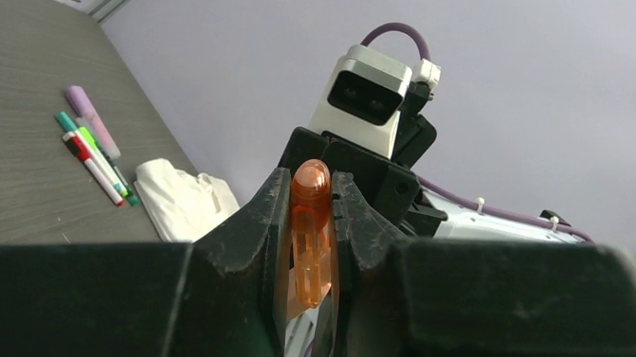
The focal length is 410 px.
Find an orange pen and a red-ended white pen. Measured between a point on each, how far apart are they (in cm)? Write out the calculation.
Orange pen: pixel (310, 190), depth ≈ 12.3 cm
Red-ended white pen: pixel (73, 143), depth ≈ 50.1 cm
Gap across the image ≈ 29.6 cm
Depth gap = 50.1 - 12.3 = 37.8 cm
Distance = sqrt(gap across the image^2 + depth gap^2) = sqrt(29.6^2 + 37.8^2) = 48.0 cm
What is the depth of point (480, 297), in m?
0.03
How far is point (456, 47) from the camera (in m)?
0.76
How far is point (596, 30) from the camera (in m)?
0.72
